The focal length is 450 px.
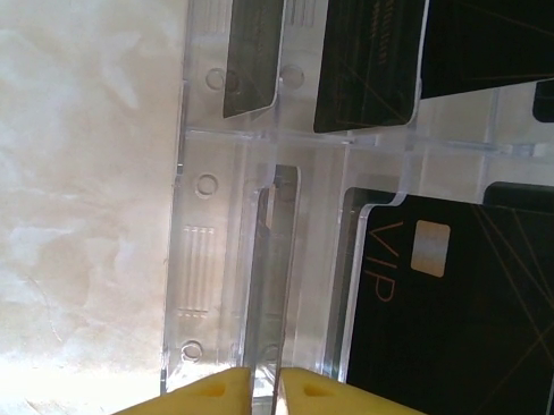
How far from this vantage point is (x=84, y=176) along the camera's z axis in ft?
0.510

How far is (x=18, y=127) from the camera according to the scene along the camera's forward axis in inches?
5.98

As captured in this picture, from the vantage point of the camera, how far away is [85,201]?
156 millimetres

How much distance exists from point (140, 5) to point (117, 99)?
3.3 centimetres

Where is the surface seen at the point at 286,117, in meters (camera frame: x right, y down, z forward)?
(0.003, -0.031, 0.154)

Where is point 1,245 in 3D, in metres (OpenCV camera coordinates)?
(-0.099, 0.014, 0.155)

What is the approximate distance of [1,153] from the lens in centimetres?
15.2

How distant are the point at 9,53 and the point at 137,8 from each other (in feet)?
0.152

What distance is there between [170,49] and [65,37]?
3.6cm

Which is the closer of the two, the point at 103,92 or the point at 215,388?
the point at 215,388

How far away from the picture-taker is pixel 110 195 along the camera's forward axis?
0.157 metres

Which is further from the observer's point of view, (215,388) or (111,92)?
(111,92)

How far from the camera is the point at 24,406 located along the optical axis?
0.532 feet

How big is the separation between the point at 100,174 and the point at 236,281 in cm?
6.2

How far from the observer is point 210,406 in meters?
0.072

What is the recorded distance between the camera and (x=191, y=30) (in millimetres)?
153
